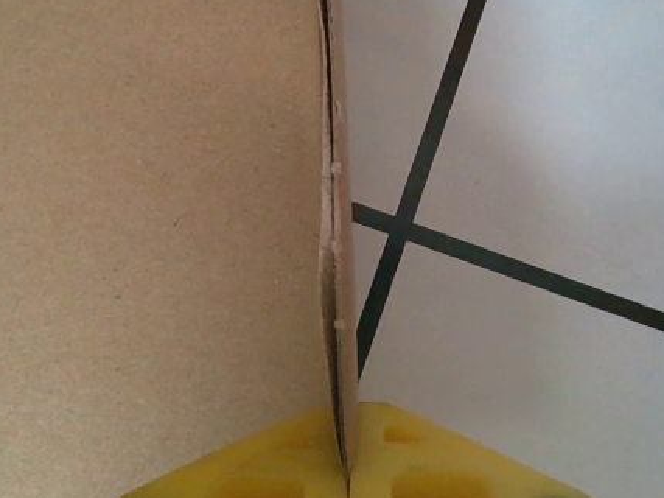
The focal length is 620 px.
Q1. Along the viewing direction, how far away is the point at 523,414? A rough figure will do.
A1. 13 centimeters

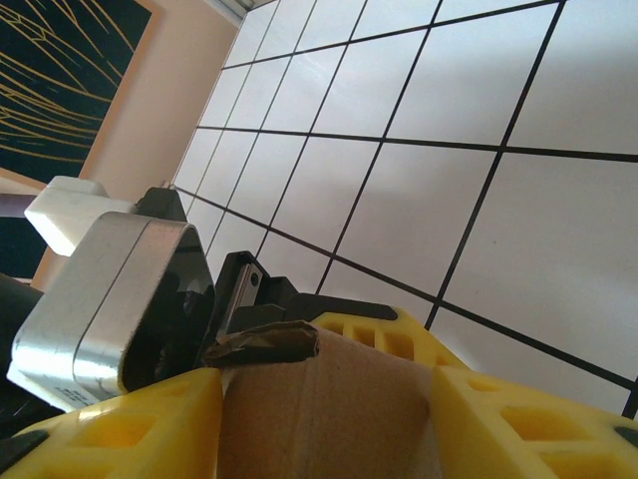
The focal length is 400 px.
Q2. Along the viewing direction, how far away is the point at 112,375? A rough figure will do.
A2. 8 centimeters

